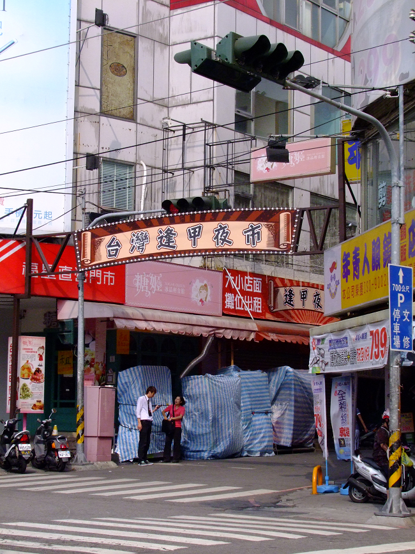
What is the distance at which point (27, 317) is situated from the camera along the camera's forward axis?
22141 mm

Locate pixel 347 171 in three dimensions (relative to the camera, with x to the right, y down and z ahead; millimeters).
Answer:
(4453, -3347, 23906)

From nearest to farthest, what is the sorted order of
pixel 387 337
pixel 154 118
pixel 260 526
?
pixel 260 526, pixel 387 337, pixel 154 118

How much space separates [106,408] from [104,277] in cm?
391

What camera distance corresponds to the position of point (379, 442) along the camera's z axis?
12492 mm

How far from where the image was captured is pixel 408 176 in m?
14.6

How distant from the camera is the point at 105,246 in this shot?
59.4ft

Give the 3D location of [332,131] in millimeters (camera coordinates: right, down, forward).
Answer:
(4886, -5673, 29453)

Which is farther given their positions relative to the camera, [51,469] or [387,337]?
[51,469]

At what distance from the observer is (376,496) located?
12.3 m

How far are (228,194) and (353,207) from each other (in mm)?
8304

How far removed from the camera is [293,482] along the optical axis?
15.6m

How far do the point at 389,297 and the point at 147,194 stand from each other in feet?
47.0

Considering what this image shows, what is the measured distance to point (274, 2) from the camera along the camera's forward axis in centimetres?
2788

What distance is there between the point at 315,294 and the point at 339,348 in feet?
42.8

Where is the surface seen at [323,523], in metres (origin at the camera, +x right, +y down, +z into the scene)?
(1.62, 3.44, 10.50)

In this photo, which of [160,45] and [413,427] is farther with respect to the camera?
[160,45]

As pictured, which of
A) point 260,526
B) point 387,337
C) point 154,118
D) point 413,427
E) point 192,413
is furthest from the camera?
point 154,118

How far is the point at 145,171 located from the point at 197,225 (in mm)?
7620

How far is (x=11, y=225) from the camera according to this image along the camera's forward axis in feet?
67.8

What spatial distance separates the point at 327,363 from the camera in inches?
550

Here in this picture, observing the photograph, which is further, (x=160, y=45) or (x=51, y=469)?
(x=160, y=45)

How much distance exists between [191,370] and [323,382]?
9.43m
